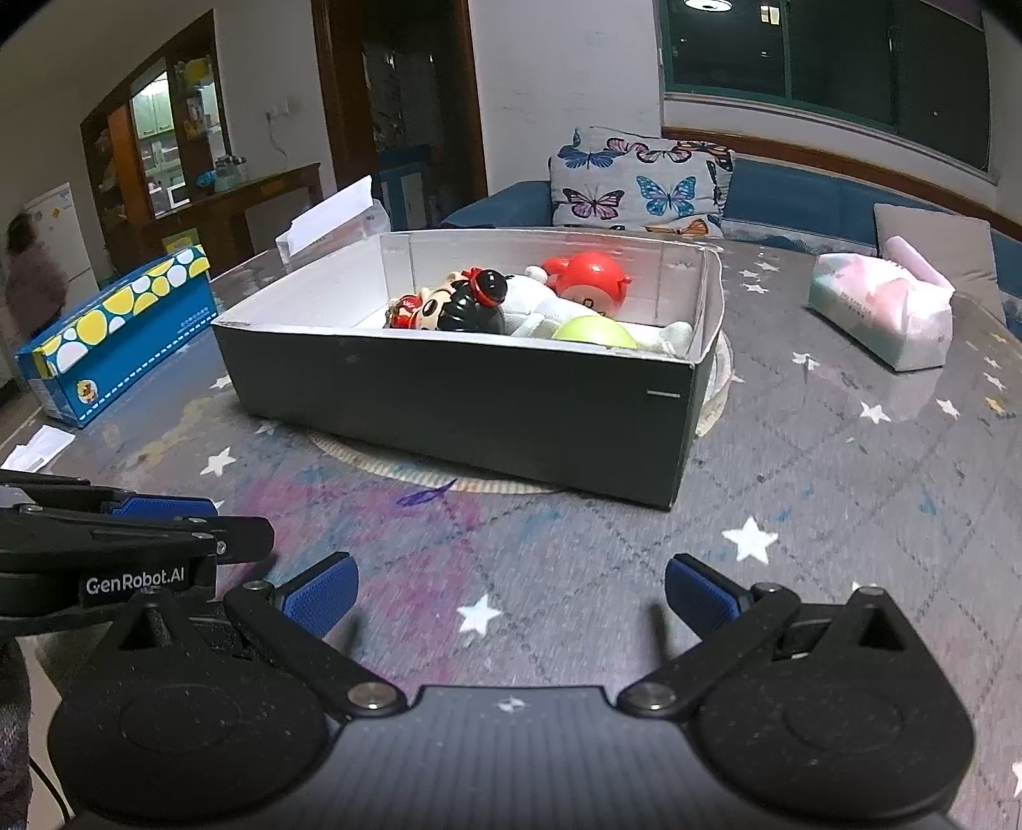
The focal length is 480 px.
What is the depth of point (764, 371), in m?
0.29
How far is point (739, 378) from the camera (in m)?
0.28
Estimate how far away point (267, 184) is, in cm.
191.9
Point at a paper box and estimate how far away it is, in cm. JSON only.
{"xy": [598, 419], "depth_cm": 18.6}
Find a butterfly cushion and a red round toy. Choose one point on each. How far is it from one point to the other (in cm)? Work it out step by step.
Butterfly cushion: pixel (612, 180), depth: about 146.2 cm
Red round toy: pixel (591, 278), depth: about 29.8 cm
Gap in the image plane: about 86.6 cm
Depth gap = 146.2 - 29.8 = 116.4 cm
Distance = sqrt(gap in the image plane^2 + depth gap^2) = sqrt(86.6^2 + 116.4^2) = 145.1 cm
